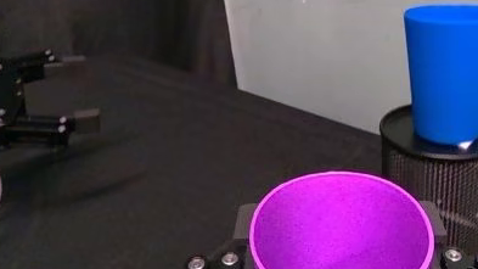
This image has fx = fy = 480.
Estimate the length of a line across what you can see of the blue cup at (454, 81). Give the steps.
Actual size ≈ 9.5 cm
Edge pixels: (454, 5), (454, 144)
Apparent size = 144 - 5 = 139 px
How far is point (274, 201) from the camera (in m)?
0.155
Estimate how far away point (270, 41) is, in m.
1.046
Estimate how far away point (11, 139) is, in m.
0.352
